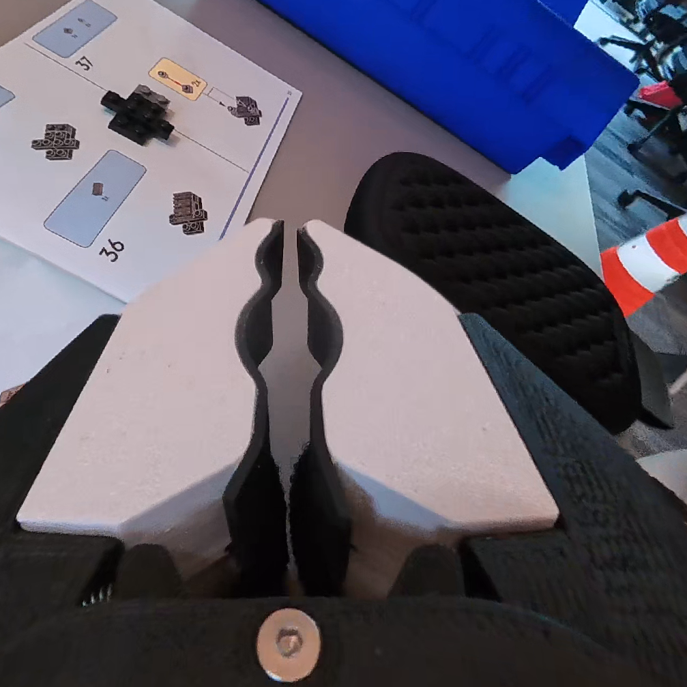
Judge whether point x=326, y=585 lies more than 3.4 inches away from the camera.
Yes
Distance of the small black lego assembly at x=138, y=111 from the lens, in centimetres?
22.5
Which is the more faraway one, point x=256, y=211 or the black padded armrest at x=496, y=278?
black padded armrest at x=496, y=278
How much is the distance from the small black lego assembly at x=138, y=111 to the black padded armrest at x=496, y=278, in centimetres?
19.1
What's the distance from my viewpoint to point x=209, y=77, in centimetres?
27.2
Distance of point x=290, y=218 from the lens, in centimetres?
25.4
